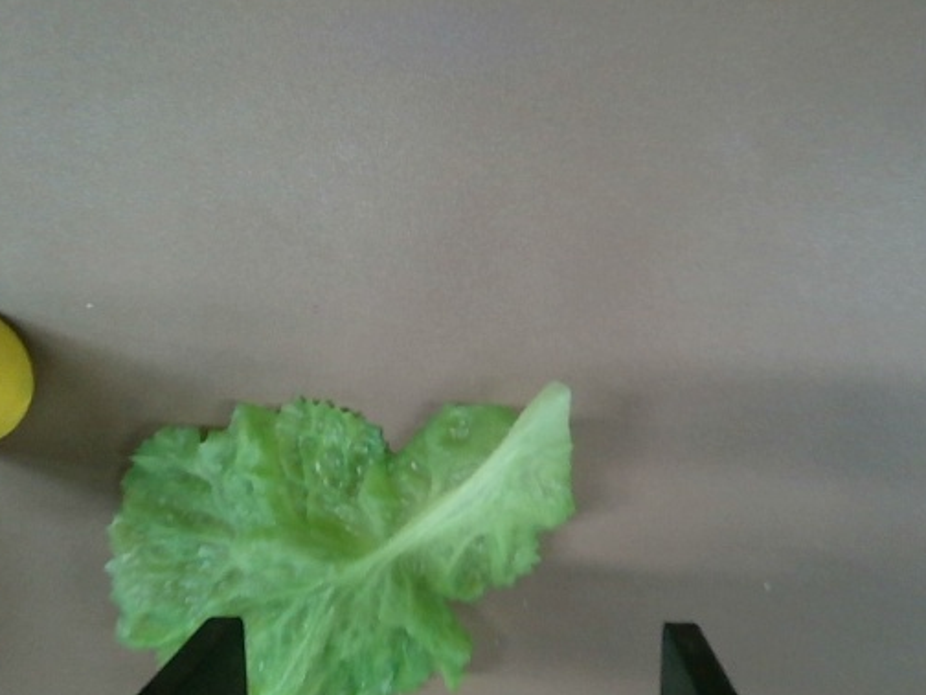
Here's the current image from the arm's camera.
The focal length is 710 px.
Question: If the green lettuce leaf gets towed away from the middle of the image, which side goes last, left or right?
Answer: right

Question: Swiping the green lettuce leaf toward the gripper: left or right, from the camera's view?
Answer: right

